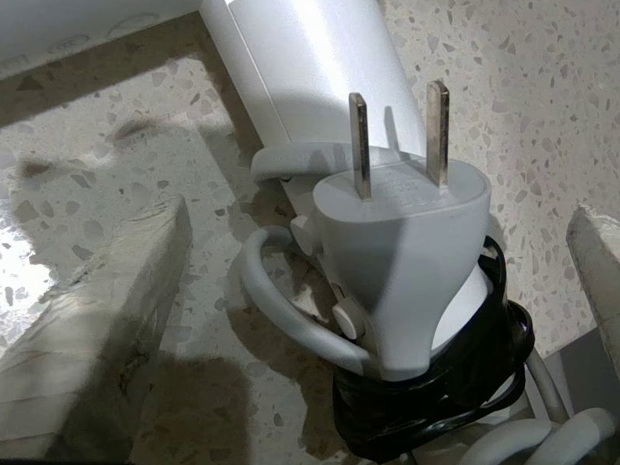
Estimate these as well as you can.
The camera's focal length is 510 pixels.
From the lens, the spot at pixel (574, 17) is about 210 millimeters away.
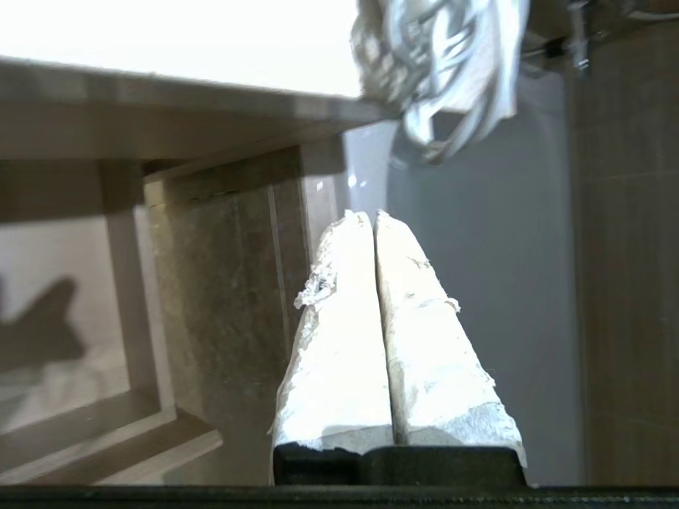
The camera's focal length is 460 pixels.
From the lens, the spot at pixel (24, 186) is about 603 millimeters away.
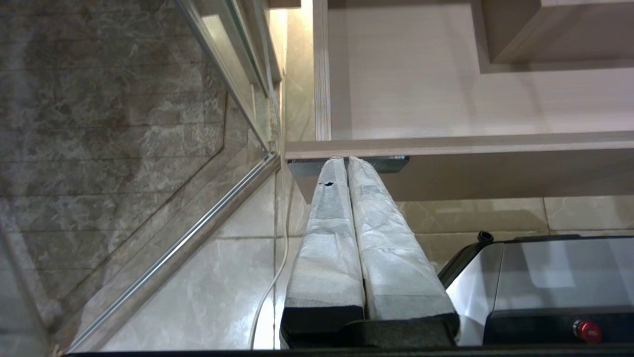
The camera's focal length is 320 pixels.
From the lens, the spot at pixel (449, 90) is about 463 millimeters away.
